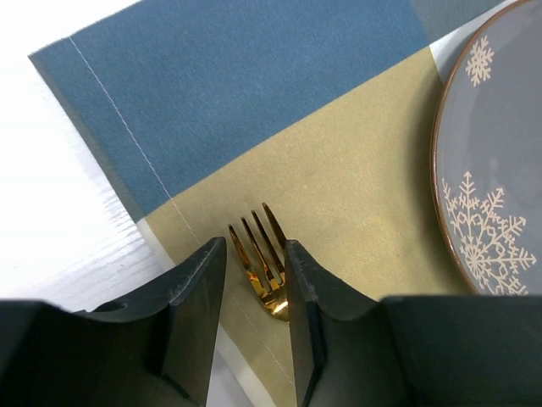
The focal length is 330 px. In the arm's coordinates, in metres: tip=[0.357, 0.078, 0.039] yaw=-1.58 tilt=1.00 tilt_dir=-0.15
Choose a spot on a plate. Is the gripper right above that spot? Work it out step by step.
Plate: pixel (486, 164)
Spot straight below the gripper: (251, 246)
Offset right in the picture ≈ 0.135 m
Offset up in the picture ≈ 0.046 m
Picture right, in the arm's axes = (cos(yaw), sin(yaw)) = (cos(-1.58), sin(-1.58)) = (-0.009, -1.000)
Picture up, in the arm's axes = (-sin(yaw), cos(yaw)) = (1.000, -0.009)
Move = offset right · picture right + offset up · picture up = 0.135 · (-0.009, -1.000) + 0.046 · (1.000, -0.009) = (0.045, -0.135) m
Goal = tip + move = (0.357, 0.078) + (0.045, -0.135) = (0.402, -0.057) m
Distance to move = √(0.045² + (-0.135)²) = 0.142 m
Lined up (within 0.02 m)? 0.142 ≥ 0.02, so no
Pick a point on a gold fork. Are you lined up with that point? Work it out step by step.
Gold fork: pixel (269, 287)
Spot straight below the gripper: (251, 246)
Offset right in the picture ≈ 0.010 m
Offset up in the picture ≈ -0.021 m
Picture right, in the arm's axes = (cos(yaw), sin(yaw)) = (cos(-1.58), sin(-1.58)) = (-0.009, -1.000)
Picture up, in the arm's axes = (-sin(yaw), cos(yaw)) = (1.000, -0.009)
Move = offset right · picture right + offset up · picture up = 0.010 · (-0.009, -1.000) + (-0.021) · (1.000, -0.009) = (-0.021, -0.010) m
Goal = tip + move = (0.357, 0.078) + (-0.021, -0.010) = (0.336, 0.068) m
Distance to move = √((-0.021)² + (-0.010)²) = 0.023 m
Lined up (within 0.02 m)? 0.023 ≥ 0.02, so no
